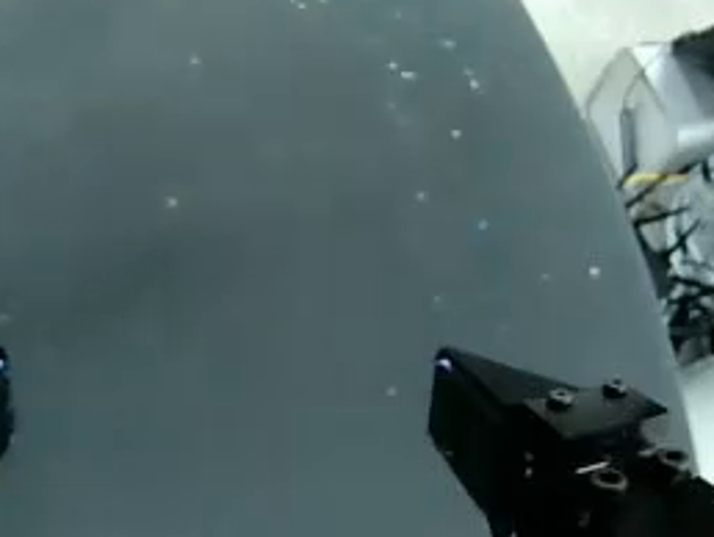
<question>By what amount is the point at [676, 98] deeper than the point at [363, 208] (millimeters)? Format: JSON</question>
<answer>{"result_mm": 623}</answer>
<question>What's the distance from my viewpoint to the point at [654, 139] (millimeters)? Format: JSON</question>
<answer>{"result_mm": 936}</answer>
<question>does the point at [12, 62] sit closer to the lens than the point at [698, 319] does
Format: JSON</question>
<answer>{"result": true}</answer>
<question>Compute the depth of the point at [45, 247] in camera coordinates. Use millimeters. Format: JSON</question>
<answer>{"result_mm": 253}</answer>
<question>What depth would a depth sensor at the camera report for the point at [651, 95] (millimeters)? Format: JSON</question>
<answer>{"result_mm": 916}</answer>
